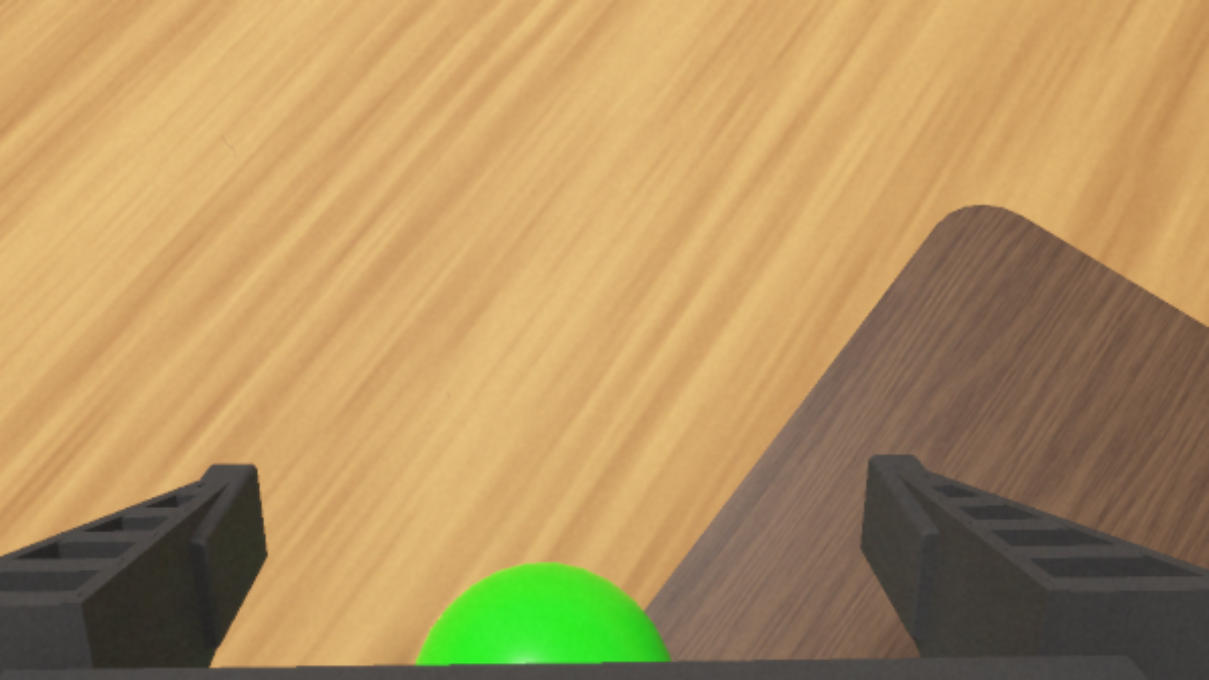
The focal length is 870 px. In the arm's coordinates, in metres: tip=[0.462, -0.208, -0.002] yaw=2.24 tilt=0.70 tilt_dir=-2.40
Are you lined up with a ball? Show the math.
Ball: pixel (542, 622)
Going straight down, the gripper lands at: (583, 552)
Gap right in the image ~ -0.006 m
Gap up in the image ~ -0.018 m
Image right, in the arm's axes = (cos(yaw), sin(yaw)) = (cos(2.24), sin(2.24)) = (-0.620, 0.784)
Image up, in the arm's axes = (-sin(yaw), cos(yaw)) = (-0.784, -0.620)
Move = gap right * image right + gap up * image up = -0.006 * (-0.620, 0.784) + (-0.018) * (-0.784, -0.620) = (0.018, 0.006) m
Goal = tip + move = (0.462, -0.208) + (0.018, 0.006) = (0.480, -0.202) m
Length of the move = sqrt(0.018**2 + 0.006**2) = 0.019 m
Lined up (within 0.02 m)? 0.019 < 0.02, so yes
